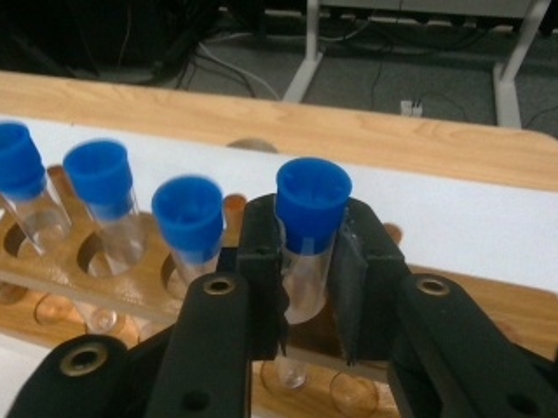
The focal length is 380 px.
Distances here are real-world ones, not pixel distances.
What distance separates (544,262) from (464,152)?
0.121 metres

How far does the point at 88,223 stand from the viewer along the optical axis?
5.12 inches

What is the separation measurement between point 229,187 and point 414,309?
209mm

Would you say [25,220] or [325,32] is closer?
[25,220]

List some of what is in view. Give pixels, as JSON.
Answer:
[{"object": "test tube", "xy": [304, 253]}, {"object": "flared blue plastic cap", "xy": [313, 190]}]

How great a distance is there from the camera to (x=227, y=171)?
0.897 ft

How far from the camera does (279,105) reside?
1.193 ft

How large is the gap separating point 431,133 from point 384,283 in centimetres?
28.8

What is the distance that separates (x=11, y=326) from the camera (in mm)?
181

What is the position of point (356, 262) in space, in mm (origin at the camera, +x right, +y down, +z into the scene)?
(15, 11, 76)

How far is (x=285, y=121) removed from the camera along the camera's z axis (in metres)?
0.346

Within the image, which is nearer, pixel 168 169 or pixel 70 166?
pixel 70 166

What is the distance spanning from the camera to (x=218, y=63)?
168.8cm

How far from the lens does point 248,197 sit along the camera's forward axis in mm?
256

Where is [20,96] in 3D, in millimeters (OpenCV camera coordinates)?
(-276, -120, 392)

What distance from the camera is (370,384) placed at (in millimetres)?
160

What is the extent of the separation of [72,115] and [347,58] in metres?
1.504

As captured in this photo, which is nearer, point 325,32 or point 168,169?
point 168,169
